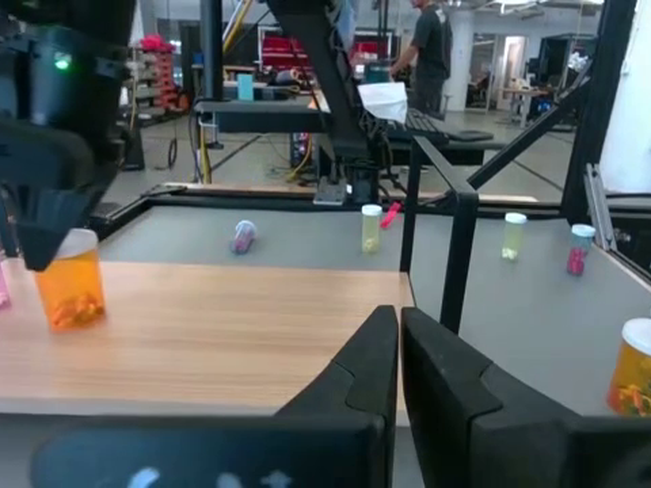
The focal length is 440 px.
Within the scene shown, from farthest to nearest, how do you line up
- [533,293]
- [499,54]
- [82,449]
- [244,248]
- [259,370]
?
[499,54]
[244,248]
[533,293]
[259,370]
[82,449]

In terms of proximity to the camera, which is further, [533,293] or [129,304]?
[533,293]

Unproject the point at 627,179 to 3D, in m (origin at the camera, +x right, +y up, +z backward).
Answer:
(2.362, 0.505, -3.245)

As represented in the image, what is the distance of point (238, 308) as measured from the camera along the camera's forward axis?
384mm

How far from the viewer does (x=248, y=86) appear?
3.570 feet

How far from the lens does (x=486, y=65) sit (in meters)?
3.215

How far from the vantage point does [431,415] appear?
0.240 ft

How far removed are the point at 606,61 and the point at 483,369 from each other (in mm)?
749

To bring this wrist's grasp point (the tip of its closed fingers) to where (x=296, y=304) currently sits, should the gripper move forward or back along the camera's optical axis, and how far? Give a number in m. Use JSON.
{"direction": "forward", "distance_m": 0.283}

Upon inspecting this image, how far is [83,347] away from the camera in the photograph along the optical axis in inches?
13.35

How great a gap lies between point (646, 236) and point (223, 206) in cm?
74.0

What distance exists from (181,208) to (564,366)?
617mm

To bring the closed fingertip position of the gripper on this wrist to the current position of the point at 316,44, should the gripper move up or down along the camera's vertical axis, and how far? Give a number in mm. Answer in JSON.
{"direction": "up", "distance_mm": 280}

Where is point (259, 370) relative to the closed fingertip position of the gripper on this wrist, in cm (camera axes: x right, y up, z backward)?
(-6.5, -7.0, -20.7)

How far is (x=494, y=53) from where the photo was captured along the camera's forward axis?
3.165 meters

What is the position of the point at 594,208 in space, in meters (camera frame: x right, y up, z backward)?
(0.411, 0.055, -0.637)

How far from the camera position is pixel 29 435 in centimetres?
30.6

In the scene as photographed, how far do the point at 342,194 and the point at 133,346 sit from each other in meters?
0.484

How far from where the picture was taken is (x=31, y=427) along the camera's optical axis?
12.28 inches

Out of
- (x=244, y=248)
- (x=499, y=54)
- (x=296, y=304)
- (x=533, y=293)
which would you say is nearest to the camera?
(x=296, y=304)

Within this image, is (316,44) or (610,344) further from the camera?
(316,44)

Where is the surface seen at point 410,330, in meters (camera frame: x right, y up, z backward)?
(0.018, -0.018, -0.089)

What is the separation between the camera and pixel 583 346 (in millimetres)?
395

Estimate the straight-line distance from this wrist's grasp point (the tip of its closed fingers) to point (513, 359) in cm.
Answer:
31.9

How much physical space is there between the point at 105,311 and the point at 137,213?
37.5 cm

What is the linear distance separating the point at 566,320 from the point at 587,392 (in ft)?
0.366

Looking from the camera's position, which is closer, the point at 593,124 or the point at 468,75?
the point at 593,124
